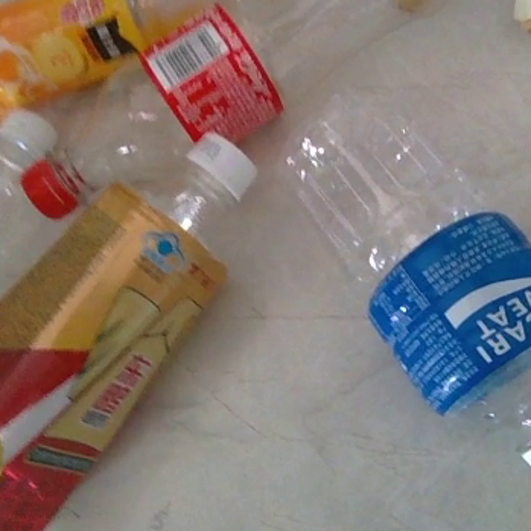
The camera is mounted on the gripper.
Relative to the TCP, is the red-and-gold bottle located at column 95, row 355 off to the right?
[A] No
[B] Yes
[A]
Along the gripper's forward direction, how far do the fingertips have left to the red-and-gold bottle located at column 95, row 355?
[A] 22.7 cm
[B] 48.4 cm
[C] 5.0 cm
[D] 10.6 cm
[D]
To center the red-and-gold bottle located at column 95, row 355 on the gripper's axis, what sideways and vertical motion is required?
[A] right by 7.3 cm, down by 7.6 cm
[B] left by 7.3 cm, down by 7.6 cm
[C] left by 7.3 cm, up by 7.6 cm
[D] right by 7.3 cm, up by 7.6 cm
[B]
